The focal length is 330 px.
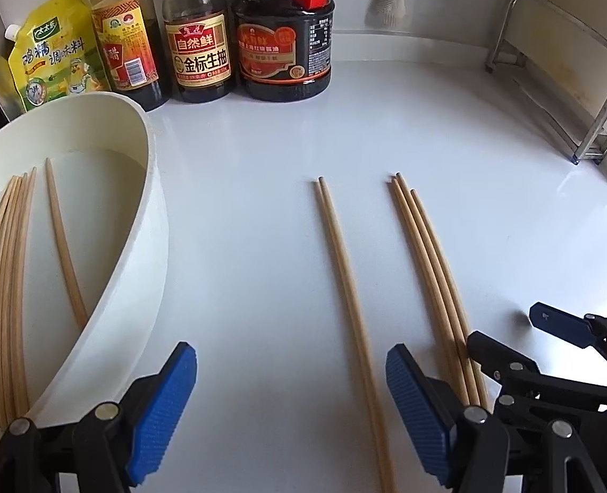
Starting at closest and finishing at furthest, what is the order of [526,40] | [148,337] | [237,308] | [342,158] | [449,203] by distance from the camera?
[148,337] → [237,308] → [449,203] → [342,158] → [526,40]

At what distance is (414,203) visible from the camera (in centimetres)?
23.8

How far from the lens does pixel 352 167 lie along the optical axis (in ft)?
0.867

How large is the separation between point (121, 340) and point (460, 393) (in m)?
0.185

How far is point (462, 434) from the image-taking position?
0.068 m

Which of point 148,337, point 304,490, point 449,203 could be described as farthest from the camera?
point 449,203

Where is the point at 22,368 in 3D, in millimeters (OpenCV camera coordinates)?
(-176, 74, 136)

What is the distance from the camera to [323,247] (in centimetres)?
22.0

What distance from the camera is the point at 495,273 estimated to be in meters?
0.212

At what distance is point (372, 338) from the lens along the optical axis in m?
0.186

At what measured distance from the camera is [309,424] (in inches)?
6.19

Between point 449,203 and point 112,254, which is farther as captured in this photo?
point 449,203

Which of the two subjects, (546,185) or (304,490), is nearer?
(304,490)

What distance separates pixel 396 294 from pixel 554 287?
146 mm

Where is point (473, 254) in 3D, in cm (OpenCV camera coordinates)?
(12.8, 0.5, 22.1)

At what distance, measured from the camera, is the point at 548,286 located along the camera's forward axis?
207 millimetres

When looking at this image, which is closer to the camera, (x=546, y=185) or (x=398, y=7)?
(x=546, y=185)

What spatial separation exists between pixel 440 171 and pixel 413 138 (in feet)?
0.153

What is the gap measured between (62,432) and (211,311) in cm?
13.1

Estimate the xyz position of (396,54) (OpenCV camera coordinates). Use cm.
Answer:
(13.1, -26.7, 38.3)

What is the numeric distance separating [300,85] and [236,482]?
1.092 feet

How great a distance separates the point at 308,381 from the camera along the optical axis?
0.561ft

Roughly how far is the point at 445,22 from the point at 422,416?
488 mm
